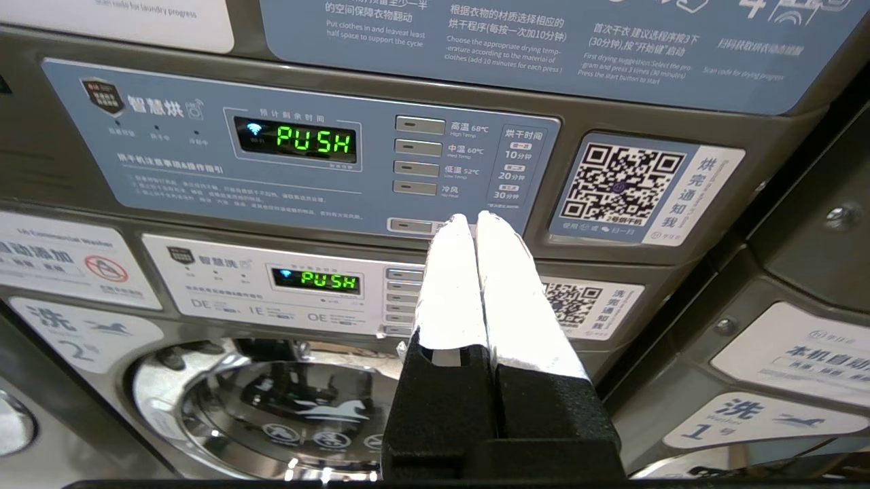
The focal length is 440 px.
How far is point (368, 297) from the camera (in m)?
0.369
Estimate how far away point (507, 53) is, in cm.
21.9
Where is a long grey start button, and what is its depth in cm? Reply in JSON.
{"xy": [412, 226], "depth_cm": 30.7}
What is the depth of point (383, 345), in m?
0.430
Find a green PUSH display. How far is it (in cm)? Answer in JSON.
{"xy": [312, 140], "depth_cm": 26.0}
